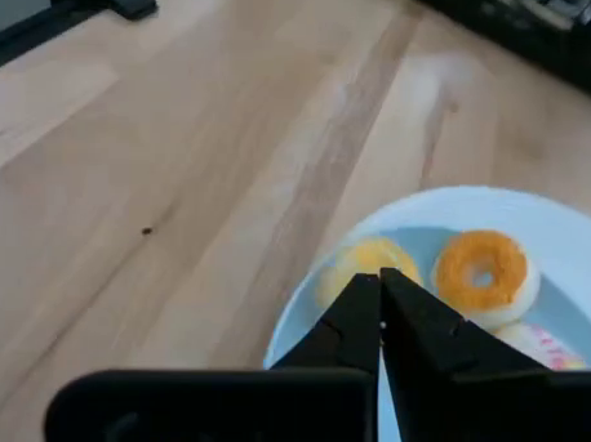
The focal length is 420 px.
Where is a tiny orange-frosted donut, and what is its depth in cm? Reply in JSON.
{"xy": [485, 273], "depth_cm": 19.7}
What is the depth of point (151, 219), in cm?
18.8
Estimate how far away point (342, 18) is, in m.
0.36
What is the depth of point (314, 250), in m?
0.21
